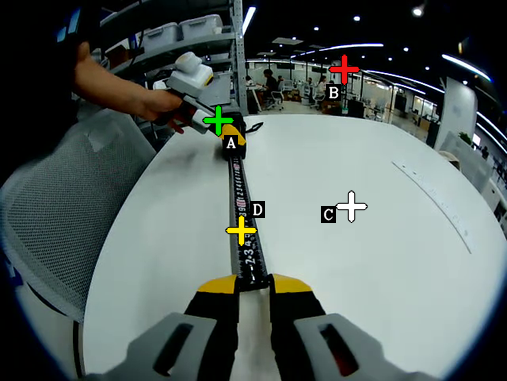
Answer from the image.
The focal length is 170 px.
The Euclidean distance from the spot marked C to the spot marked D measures 14.9 centimeters.
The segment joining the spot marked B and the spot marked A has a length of 681.7 centimeters.
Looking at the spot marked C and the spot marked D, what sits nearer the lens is the spot marked D.
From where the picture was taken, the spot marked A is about 26.3 centimeters away.
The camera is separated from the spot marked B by 419.1 centimeters.
